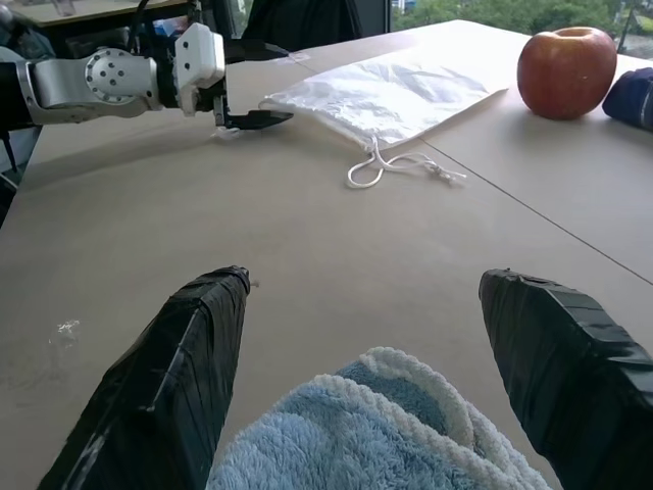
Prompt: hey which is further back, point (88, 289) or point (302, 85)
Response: point (302, 85)

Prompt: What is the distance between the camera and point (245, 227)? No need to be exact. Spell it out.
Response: twelve inches

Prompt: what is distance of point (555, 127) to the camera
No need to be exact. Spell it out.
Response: sixteen inches

